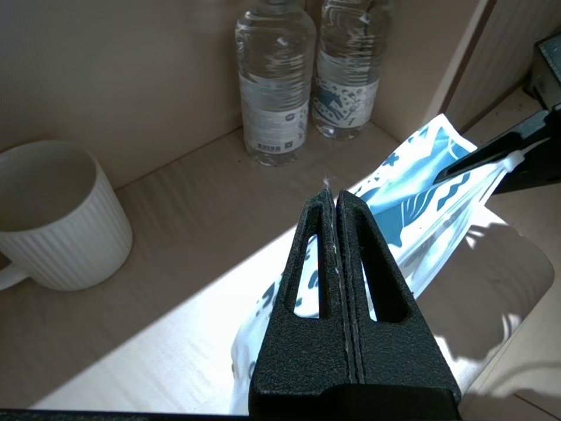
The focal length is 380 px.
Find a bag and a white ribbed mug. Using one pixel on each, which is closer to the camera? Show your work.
Bag: at (422, 187), depth ≈ 23.4 cm
White ribbed mug: at (37, 216), depth ≈ 31.5 cm
Depths: 23.4 < 31.5
Closer: bag
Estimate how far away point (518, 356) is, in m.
0.953
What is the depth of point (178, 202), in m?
0.391
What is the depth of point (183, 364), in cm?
29.8
